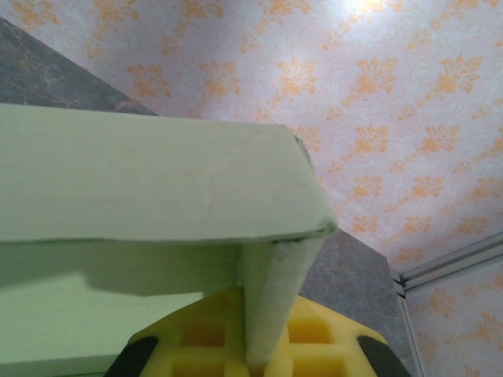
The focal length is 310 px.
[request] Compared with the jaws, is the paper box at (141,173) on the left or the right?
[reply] Confirmed: left.
